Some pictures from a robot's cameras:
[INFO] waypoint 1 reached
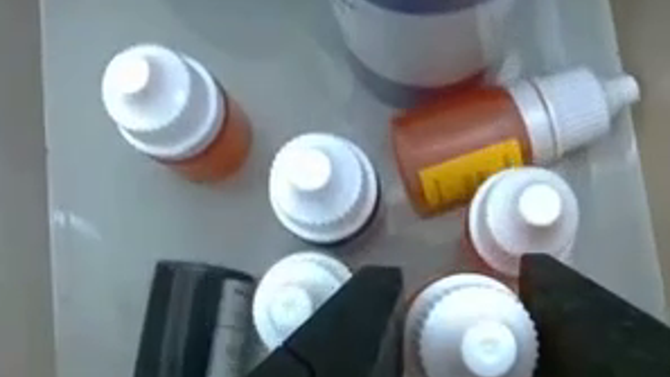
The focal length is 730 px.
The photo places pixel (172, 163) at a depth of 13.5 cm.
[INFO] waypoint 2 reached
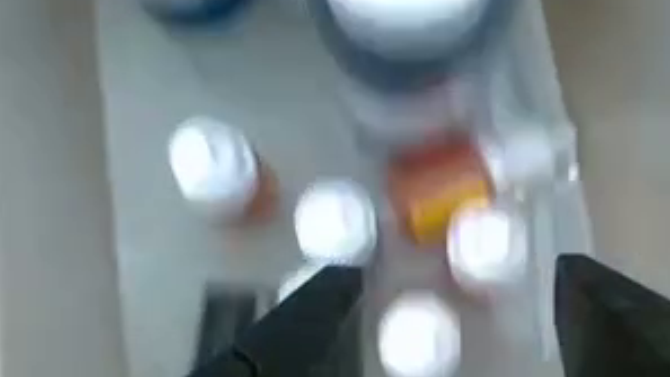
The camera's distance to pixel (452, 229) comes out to 17.1 cm.
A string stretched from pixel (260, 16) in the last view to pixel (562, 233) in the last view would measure 10.2 cm.
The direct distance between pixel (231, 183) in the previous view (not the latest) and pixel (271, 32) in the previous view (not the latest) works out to 3.4 cm.
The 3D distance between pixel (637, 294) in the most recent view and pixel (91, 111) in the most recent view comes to 15.3 cm.
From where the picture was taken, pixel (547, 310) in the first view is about 8.9 cm away.
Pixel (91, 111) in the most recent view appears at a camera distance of 19.9 cm.
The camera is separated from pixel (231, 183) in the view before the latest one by 15.4 cm.
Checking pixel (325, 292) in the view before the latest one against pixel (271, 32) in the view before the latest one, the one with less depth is pixel (325, 292) in the view before the latest one.
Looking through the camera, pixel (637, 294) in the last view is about 8.9 cm away.
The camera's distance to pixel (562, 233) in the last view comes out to 18.8 cm.
